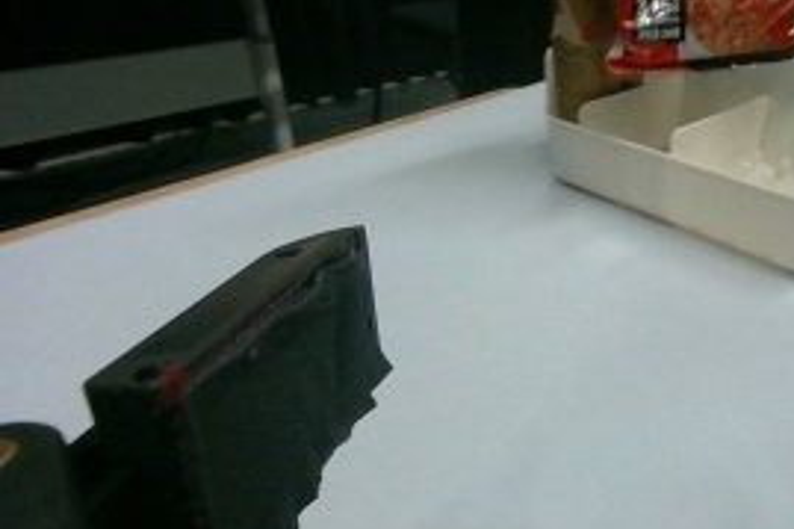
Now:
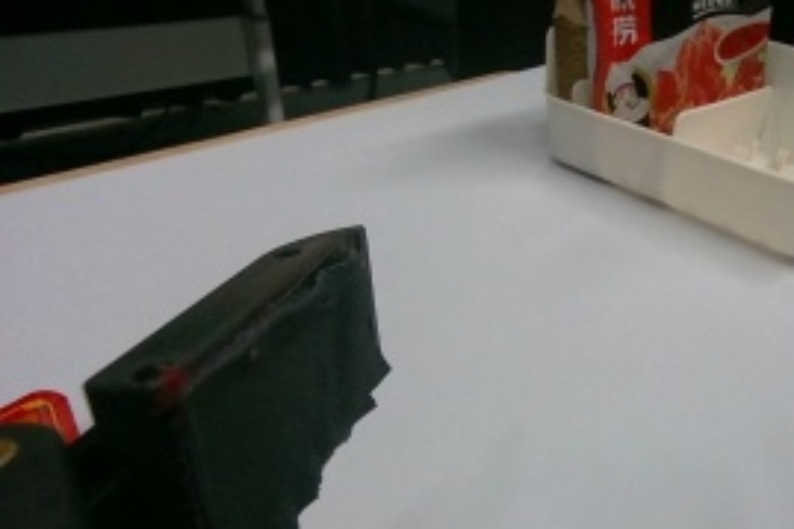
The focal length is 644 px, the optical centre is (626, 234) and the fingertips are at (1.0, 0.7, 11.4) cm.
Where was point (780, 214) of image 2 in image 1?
[784, 229]
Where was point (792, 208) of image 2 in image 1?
out of view
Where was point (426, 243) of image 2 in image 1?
[434, 268]
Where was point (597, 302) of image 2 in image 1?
[603, 325]
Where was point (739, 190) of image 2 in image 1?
[740, 206]
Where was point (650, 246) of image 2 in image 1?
[655, 264]
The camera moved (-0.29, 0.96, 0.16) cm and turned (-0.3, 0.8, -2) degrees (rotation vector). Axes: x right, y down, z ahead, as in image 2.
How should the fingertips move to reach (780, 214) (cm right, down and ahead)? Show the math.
Same point in image 1: (784, 229)
Lens distortion: small
With the camera's turn undone = (784, 229) rotated by (0.3, -0.8, 2) degrees = (775, 231)
Shift in y = 231 - 214 = 17 px
Pixels from centre = 231 - 234 = -3 px
Depth = (focal length × move down - pixels from centre × move ahead) / shift = (644 × 0.96 - (-3) × 0.16) / 17 = (618.24 - (-0.48)) / 17 = 618.72 / 17 = 36.4 cm
Right of the camera = (x - centre x) × depth / focal length = (780 - 626) × 36.4 / 644 = 8.7 cm
Down from the camera = (y - centre y) × depth / focal length = (214 - 234) × 36.4 / 644 = -1.1 cm
From the fingertips = (right, down, depth) - fingertips = (8.7, -1.1, 36.4) - (1.0, 0.7, 11.4) = (7.7, -1.8, 25.0) cm
Between the fingers? no
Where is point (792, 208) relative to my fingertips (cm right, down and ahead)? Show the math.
Same point in image 1: out of view, so can't triangulate
Depth by eye ≈ 35.4 cm
Right of the camera = (x - centre x) × depth / focal length = (792 - 626) × 35.4 / 644 = 9.1 cm
Down from the camera = (y - centre y) × depth / focal length = (208 - 234) × 35.4 / 644 = -1.4 cm
From the fingertips = (right, down, depth) - fingertips = (9.1, -1.4, 35.4) - (1.0, 0.7, 11.4) = (8.1, -2.1, 24.0) cm
Between the fingers? no
